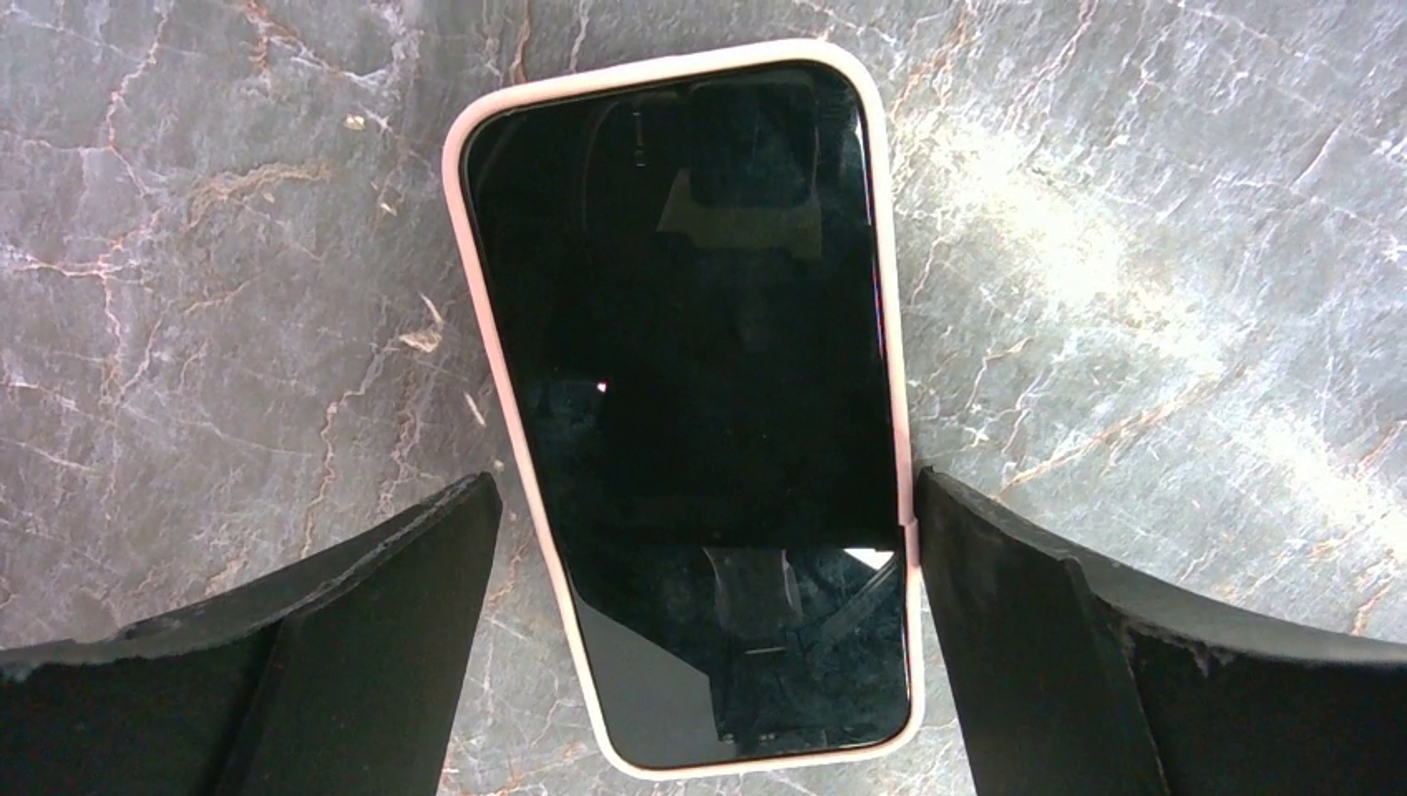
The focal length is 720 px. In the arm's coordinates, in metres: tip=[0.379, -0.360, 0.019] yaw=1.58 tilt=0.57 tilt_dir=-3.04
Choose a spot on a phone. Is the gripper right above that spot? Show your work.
Phone: pixel (666, 186)
Where the gripper would land: (706, 489)
Gap right in the picture ≈ -0.006 m
Gap up in the picture ≈ 0.060 m
Picture right, in the arm's axes = (cos(yaw), sin(yaw)) = (cos(1.58), sin(1.58)) = (-0.009, 1.000)
Picture up, in the arm's axes = (-sin(yaw), cos(yaw)) = (-1.000, -0.009)
Move = gap right * picture right + gap up * picture up = -0.006 * (-0.009, 1.000) + 0.060 * (-1.000, -0.009) = (-0.060, -0.007) m
Goal = tip + move = (0.379, -0.360) + (-0.060, -0.007) = (0.319, -0.367) m
Length of the move = sqrt((-0.060)^2 + (-0.007)^2) = 0.060 m
Lined up (within 0.02 m)? 0.060 >= 0.02, so no
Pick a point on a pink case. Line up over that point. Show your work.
Pink case: pixel (778, 50)
Where the gripper would land: (706, 489)
Gap right in the picture ≈ 0.013 m
Gap up in the picture ≈ 0.082 m
Picture right, in the arm's axes = (cos(yaw), sin(yaw)) = (cos(1.58), sin(1.58)) = (-0.009, 1.000)
Picture up, in the arm's axes = (-sin(yaw), cos(yaw)) = (-1.000, -0.009)
Move = gap right * picture right + gap up * picture up = 0.013 * (-0.009, 1.000) + 0.082 * (-1.000, -0.009) = (-0.082, 0.012) m
Goal = tip + move = (0.379, -0.360) + (-0.082, 0.012) = (0.297, -0.348) m
Length of the move = sqrt((-0.082)^2 + 0.012^2) = 0.083 m
Lined up before the move (within 0.02 m)? 0.083 >= 0.02, so no
